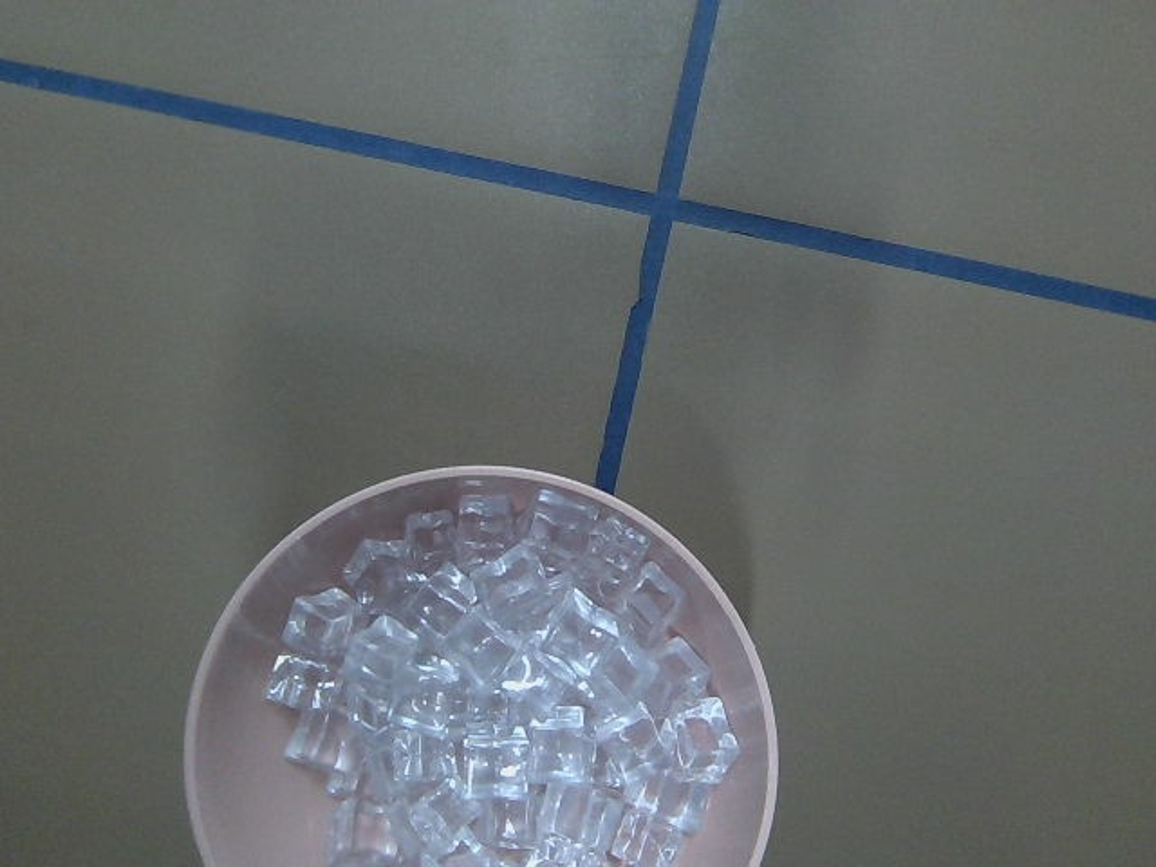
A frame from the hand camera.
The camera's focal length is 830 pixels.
**Tell me the width of the ice at (x=318, y=627) in the real world. Answer in a sentence.**
The ice at (x=318, y=627) is roughly 2.4 centimeters across.

